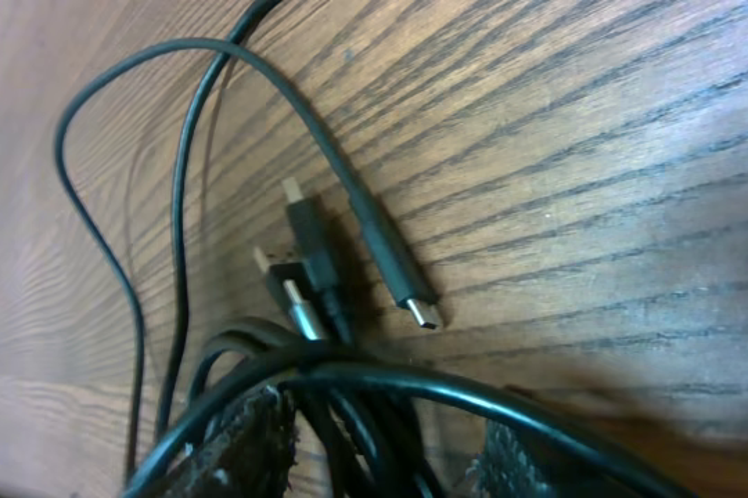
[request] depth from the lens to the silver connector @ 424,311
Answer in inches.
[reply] I'd estimate 4 inches.
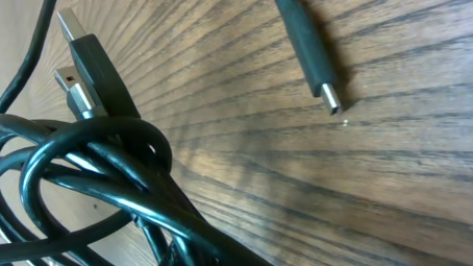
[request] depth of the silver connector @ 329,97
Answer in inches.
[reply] I'd estimate 4 inches.
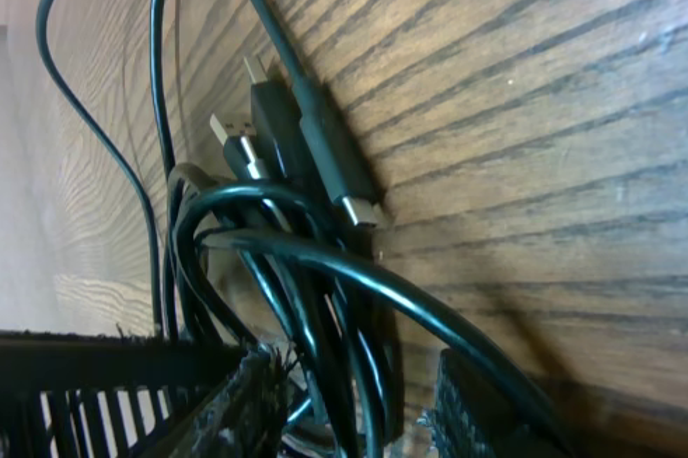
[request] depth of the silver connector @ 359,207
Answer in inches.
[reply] I'd estimate 4 inches.
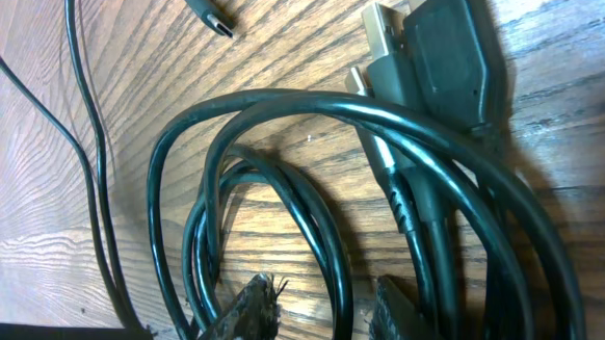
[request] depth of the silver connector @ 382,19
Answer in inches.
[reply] I'd estimate 3 inches.
